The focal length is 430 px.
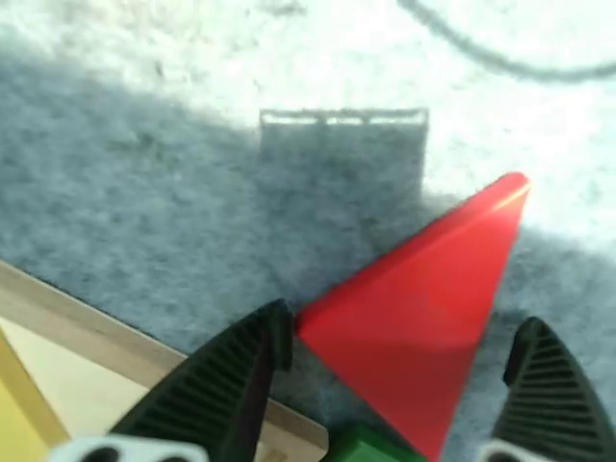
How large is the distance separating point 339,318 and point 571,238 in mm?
61

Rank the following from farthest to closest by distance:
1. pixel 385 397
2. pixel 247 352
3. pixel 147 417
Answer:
pixel 385 397 → pixel 247 352 → pixel 147 417

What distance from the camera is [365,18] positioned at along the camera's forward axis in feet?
0.290

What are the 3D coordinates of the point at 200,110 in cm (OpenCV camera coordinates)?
(-2.7, -2.7, 9.8)

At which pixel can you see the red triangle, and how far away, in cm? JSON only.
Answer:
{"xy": [424, 288], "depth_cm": 10.4}

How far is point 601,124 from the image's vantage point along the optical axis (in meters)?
0.096

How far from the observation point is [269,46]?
91 mm

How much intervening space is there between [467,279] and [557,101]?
44 millimetres

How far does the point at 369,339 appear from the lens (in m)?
0.111

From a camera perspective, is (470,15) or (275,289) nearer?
(470,15)

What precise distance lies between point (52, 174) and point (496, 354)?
0.422 feet

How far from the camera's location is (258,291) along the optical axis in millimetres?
120

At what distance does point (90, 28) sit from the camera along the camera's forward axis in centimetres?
9.1

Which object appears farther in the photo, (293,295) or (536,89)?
(293,295)

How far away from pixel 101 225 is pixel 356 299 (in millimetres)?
68

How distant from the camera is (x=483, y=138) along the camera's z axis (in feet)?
0.323

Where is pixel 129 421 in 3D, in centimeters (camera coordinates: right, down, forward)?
(-3.4, 3.4, 7.9)

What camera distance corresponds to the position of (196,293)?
12.1cm
